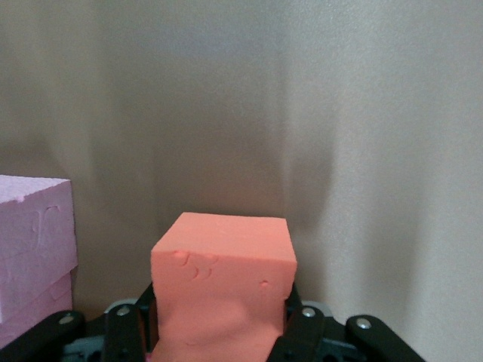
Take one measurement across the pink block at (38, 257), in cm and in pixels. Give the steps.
Physical size ≈ 7.7 cm
Edge pixels: (38, 178), (38, 302)
Size in pixels = 302 - 178 = 124 px
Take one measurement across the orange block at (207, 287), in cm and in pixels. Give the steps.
Physical size ≈ 5.9 cm
Edge pixels: (154, 287), (291, 287)
Size in pixels = 291 - 154 = 137 px
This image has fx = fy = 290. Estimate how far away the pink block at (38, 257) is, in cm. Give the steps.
Distance = focal length * physical size / size in pixels = 290 * 7.7 / 124 = 18.0 cm
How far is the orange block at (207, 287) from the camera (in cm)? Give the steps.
Distance = focal length * physical size / size in pixels = 290 * 5.9 / 137 = 12.5 cm
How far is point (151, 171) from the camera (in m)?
0.182
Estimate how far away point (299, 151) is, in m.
0.169
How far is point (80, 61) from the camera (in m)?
0.172
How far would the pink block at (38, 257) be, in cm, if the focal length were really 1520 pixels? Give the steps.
Distance = focal length * physical size / size in pixels = 1520 * 7.7 / 124 = 94.4 cm
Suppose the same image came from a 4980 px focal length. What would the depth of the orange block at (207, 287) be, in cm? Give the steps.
Distance = focal length * physical size / size in pixels = 4980 * 5.9 / 137 = 214.5 cm
